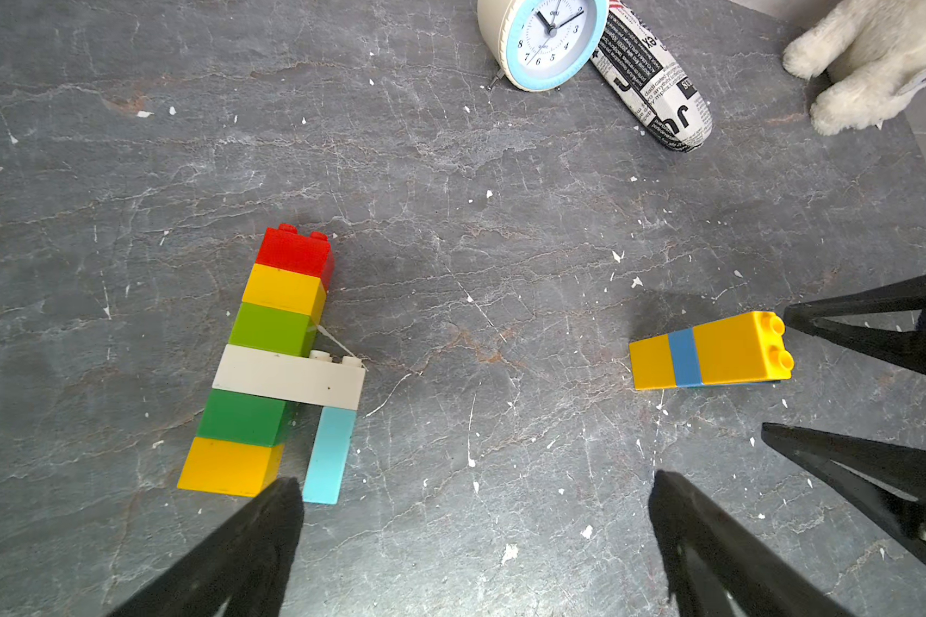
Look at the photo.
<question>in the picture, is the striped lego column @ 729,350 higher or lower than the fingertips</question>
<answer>higher</answer>
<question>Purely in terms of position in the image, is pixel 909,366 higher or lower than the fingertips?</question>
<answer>higher</answer>
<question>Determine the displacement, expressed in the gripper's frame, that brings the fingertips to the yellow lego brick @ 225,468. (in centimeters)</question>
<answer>10.8 left, then 4.6 down, then 4.7 forward</answer>
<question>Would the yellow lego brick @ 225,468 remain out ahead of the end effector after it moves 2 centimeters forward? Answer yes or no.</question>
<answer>yes</answer>
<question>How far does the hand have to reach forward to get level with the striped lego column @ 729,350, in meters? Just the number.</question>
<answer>0.097</answer>
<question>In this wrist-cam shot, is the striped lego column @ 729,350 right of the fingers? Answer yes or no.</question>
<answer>yes</answer>
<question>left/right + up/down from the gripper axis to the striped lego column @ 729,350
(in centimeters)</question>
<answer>13.3 right, then 2.4 down</answer>
